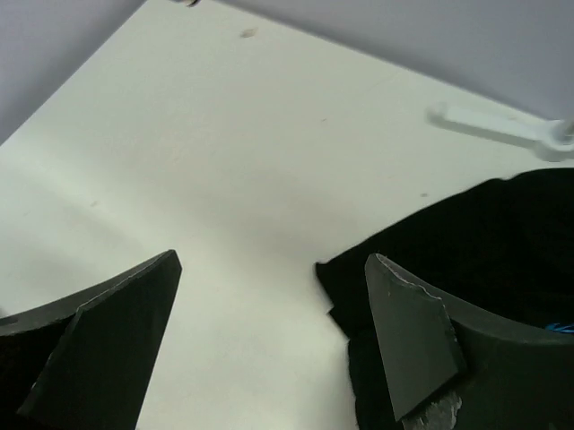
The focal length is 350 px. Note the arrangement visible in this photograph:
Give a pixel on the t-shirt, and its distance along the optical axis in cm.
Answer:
(484, 233), 46.0 cm

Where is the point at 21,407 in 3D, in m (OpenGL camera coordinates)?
(-0.049, -0.034, -0.064)

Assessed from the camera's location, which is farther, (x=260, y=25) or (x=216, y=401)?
(x=260, y=25)

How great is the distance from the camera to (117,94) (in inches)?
25.96

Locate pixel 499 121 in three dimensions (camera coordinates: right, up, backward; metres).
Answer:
(0.333, 0.156, -0.547)

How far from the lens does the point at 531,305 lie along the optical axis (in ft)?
1.42

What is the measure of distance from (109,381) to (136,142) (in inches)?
23.38

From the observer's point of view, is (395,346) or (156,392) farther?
(156,392)

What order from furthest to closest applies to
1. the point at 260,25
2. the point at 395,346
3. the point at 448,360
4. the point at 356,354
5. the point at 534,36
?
the point at 260,25, the point at 534,36, the point at 356,354, the point at 395,346, the point at 448,360

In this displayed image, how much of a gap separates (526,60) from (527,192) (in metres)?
0.20

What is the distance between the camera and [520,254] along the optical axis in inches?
17.37

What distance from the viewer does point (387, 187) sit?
0.54m

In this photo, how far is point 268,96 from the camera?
62.6 centimetres

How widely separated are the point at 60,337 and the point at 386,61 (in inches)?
26.83

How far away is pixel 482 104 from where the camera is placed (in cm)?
57.9

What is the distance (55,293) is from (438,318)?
1.944 feet

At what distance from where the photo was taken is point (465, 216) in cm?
48.0

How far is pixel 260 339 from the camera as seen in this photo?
1.557 feet
